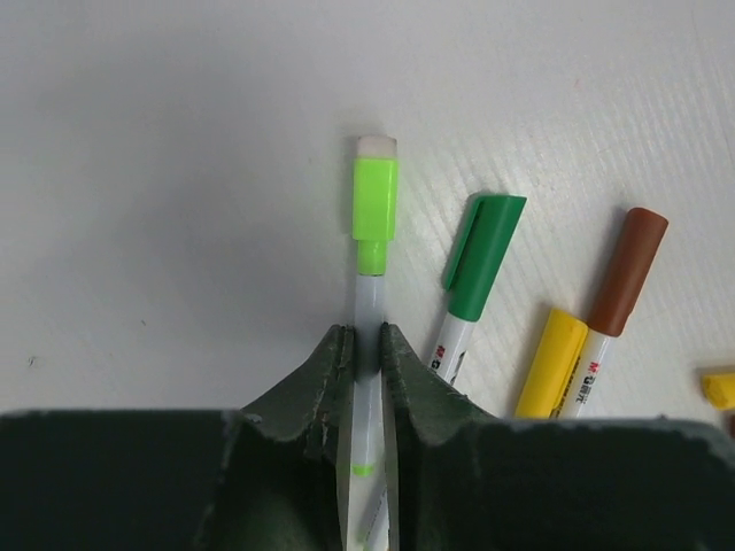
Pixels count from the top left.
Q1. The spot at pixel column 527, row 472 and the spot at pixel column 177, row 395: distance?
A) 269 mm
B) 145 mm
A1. B) 145 mm

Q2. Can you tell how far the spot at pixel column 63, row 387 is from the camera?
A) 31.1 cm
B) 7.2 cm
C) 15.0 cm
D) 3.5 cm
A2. C) 15.0 cm

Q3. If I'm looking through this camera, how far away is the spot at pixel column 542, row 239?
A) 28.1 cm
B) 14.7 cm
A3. B) 14.7 cm

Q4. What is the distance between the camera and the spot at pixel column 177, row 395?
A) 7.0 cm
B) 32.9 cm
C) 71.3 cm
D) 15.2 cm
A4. D) 15.2 cm

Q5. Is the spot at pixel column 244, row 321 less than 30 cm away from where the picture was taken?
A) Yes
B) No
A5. A) Yes

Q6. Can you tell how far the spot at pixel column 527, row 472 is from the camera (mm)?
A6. 31 mm

